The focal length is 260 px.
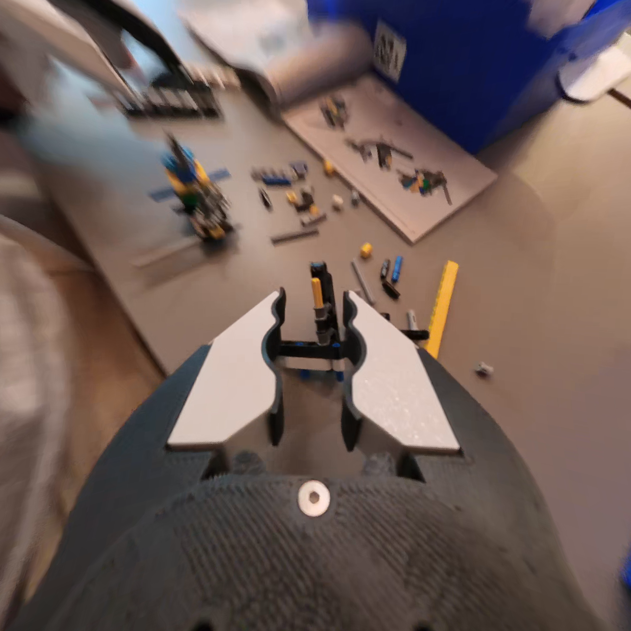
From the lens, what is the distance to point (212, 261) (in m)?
0.20

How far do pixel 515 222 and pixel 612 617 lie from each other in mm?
266

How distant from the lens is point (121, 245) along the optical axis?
0.633 feet

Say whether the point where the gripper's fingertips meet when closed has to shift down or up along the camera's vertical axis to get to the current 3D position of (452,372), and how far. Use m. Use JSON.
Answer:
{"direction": "down", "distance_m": 0.054}

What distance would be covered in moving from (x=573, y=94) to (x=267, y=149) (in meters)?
0.38

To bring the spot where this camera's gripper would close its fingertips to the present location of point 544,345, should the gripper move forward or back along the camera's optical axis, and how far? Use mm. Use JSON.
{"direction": "forward", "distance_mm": 46}

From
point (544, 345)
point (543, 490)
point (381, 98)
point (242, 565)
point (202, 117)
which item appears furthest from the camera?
point (381, 98)

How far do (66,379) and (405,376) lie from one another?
0.653 ft

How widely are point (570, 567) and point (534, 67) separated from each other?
0.32m

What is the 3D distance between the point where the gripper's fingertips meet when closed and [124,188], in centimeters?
18.4

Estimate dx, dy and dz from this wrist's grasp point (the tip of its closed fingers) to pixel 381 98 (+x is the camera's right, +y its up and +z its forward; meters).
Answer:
(0.068, 0.213, 0.124)

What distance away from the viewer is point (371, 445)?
0.07 meters

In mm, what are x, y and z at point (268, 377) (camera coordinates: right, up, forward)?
(-14, -19, 81)

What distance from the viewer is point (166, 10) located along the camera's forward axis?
30.1cm

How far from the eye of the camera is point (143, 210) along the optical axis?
0.20 m

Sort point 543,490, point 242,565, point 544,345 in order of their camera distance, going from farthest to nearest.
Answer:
1. point 544,345
2. point 543,490
3. point 242,565

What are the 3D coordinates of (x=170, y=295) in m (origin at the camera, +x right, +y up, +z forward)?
(-0.101, 0.014, 0.183)

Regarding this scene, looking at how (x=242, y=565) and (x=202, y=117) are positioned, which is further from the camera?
(x=202, y=117)

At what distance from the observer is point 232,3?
1.040 ft

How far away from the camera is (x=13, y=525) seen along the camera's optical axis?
0.13 metres

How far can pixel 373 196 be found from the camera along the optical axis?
23.0 centimetres

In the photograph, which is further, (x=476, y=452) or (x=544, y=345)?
(x=544, y=345)

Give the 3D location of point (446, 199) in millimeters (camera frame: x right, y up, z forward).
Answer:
(116, 103, 236)

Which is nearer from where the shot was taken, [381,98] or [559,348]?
[559,348]

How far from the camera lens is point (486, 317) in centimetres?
20.2

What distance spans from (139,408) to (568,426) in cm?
24.8

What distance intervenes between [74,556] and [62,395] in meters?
0.16
